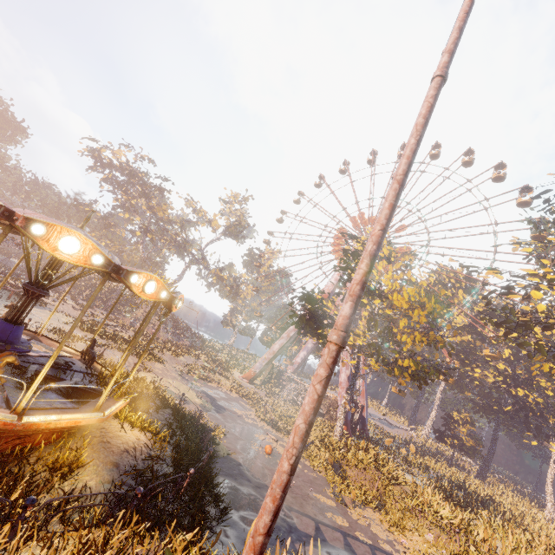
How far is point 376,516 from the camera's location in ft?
48.2

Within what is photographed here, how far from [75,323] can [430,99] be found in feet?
25.7

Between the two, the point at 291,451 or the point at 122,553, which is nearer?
the point at 291,451

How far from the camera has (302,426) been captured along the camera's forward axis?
264 centimetres

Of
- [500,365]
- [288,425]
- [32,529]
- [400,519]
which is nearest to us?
[32,529]

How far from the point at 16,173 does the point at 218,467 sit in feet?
284

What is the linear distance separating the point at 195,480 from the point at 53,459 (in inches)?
152

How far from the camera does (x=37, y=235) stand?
5480 mm

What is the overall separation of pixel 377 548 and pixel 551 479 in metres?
46.3

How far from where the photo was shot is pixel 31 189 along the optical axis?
71750 mm

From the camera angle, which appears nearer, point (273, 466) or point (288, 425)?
point (273, 466)

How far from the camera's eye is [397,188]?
3.37m

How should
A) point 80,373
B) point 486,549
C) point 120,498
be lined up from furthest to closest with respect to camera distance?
point 486,549
point 80,373
point 120,498

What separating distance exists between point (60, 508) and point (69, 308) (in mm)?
33142

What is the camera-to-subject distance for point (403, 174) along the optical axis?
3426mm

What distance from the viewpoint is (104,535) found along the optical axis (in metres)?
4.87

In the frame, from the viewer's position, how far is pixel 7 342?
7.88m

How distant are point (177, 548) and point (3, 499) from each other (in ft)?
9.97

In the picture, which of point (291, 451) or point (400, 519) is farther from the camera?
point (400, 519)

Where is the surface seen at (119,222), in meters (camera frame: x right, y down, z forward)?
(-39.14, -13.62, 68.62)

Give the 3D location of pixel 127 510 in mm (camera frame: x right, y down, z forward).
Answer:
(-3091, 4811, 5734)

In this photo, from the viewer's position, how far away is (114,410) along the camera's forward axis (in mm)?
7980

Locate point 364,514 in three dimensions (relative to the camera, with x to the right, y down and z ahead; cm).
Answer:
(445, 1211, 1416)
